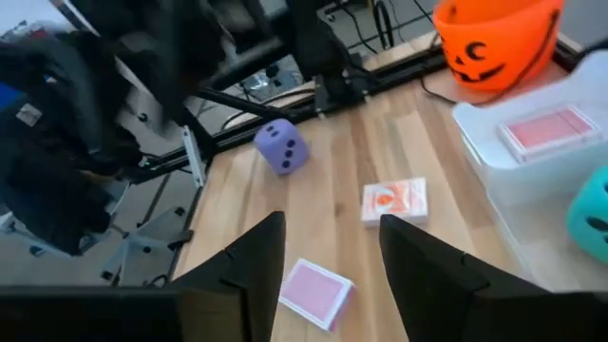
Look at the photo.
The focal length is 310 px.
If you sort the teal die at pixel column 587, row 212 and the pink-backed card pack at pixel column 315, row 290 by x ascending, which is at index 0, the pink-backed card pack or the teal die at pixel column 587, row 212?
Answer:
the pink-backed card pack
Scanning upward from the bottom edge of the image, which of the pink-backed card pack or the teal die at pixel column 587, row 212 do you hit first?
Answer:
the pink-backed card pack
If this image were projected onto a thin translucent screen, which side of the pink-backed card pack would the teal die at pixel column 587, row 212 seem to be on, right or left, to someone standing beside the projector?
Answer:
right
